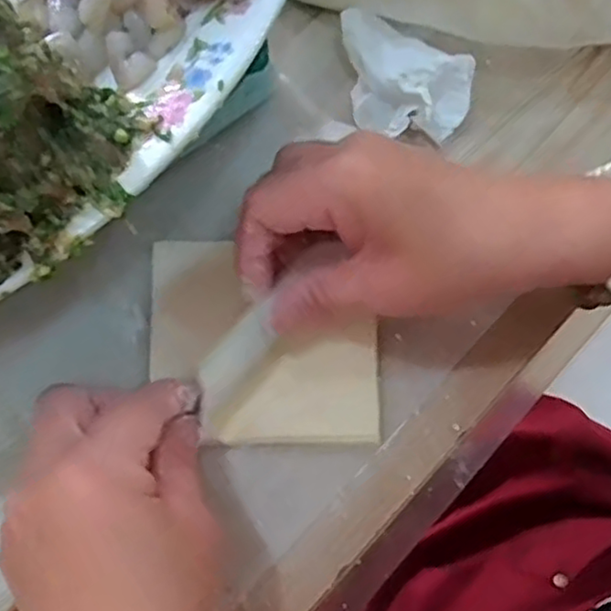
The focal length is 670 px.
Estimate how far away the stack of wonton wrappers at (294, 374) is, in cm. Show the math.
Edge pixels: (149, 346), (378, 346)
Actual size ≈ 10.3 cm
Apparent size = 378 − 149 = 229 px
Distance = focal length × actual size / apparent size = 670 × 10.3 / 229 = 30.1 cm
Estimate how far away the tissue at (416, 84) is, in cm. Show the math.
Edge pixels: (342, 11), (442, 141)
Actual size ≈ 8.0 cm
Apparent size = √((442 − 342)² + (141 − 11)²) = 164 px
Distance = focal length × actual size / apparent size = 670 × 8.0 / 164 = 32.7 cm
